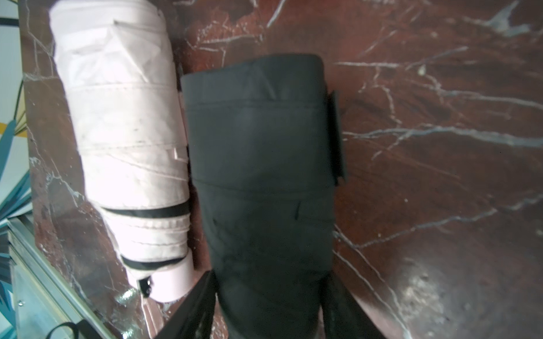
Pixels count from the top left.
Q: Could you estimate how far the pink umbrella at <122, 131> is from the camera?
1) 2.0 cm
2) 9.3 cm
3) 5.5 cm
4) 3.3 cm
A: 2
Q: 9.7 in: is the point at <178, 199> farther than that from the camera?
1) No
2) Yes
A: 1
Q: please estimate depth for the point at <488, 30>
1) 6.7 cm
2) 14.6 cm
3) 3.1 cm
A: 1
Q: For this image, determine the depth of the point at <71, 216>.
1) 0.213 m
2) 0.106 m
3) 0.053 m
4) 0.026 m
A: 1
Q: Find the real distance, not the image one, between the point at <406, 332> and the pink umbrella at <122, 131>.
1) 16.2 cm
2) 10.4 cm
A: 1
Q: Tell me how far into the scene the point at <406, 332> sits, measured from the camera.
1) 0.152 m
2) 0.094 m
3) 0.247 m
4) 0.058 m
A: 2
